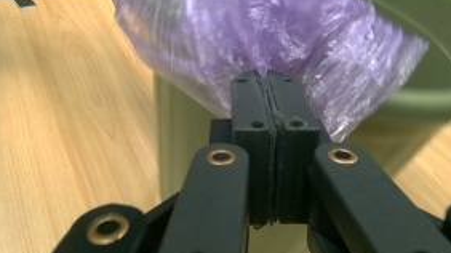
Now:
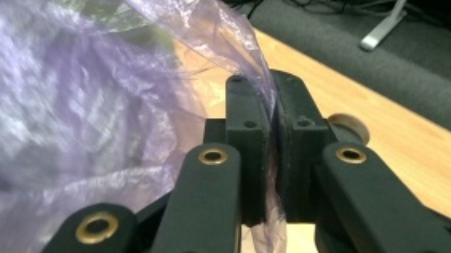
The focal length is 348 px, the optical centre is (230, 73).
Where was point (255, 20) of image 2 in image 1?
hidden
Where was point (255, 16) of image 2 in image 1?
hidden
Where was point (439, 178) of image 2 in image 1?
out of view
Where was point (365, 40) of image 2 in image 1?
out of view
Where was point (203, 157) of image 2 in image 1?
on the gripper
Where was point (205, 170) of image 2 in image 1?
on the gripper
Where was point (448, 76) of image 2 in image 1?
out of view
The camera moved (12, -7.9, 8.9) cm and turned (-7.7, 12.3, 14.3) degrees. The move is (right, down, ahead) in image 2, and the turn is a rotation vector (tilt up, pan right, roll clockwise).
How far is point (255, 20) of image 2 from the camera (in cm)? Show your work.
Match in image 1: hidden, so can't triangulate
Depth ≈ 174.6 cm
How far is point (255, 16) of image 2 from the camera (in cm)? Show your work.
Match in image 1: hidden, so can't triangulate
Depth ≈ 177.1 cm
